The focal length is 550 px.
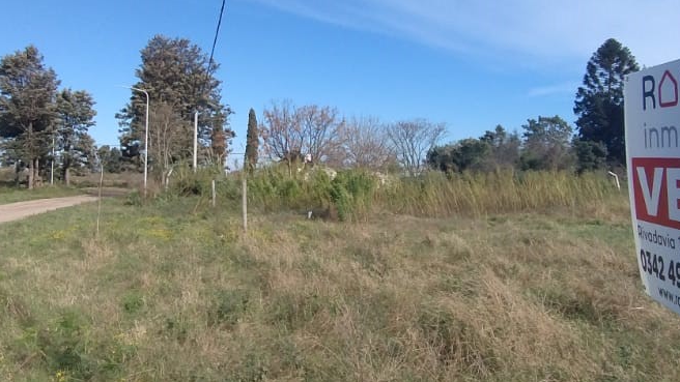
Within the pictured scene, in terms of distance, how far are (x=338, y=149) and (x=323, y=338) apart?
3308 cm

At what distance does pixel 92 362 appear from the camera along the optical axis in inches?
161

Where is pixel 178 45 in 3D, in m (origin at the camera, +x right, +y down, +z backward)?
(-13.97, -12.60, -46.06)

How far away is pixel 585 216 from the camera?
14.0 m

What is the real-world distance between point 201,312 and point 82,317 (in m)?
1.11

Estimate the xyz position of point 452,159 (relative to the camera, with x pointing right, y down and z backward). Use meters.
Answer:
(6.20, -1.82, -31.38)

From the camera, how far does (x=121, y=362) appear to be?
4121 millimetres

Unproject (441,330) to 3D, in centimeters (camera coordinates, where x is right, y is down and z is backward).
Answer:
(76, 106, -442)

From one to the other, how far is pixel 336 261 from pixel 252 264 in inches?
48.4

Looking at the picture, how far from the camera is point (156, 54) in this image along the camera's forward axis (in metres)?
45.3

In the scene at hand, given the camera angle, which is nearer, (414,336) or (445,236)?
(414,336)

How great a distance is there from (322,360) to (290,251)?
4684 mm

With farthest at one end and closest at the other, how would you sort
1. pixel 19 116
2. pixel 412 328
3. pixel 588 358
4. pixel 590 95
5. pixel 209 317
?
pixel 19 116 > pixel 590 95 > pixel 209 317 > pixel 412 328 > pixel 588 358

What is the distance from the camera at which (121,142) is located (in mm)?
44971

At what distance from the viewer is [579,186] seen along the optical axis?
52.1 ft

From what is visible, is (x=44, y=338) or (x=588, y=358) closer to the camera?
(x=588, y=358)

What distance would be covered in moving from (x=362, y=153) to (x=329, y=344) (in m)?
34.0

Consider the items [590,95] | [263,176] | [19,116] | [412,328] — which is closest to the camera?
[412,328]

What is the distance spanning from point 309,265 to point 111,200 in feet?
70.3

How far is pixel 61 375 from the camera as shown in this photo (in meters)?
3.94

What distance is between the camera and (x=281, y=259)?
769 cm

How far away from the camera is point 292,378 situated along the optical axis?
148 inches

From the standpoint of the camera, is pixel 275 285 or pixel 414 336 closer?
pixel 414 336
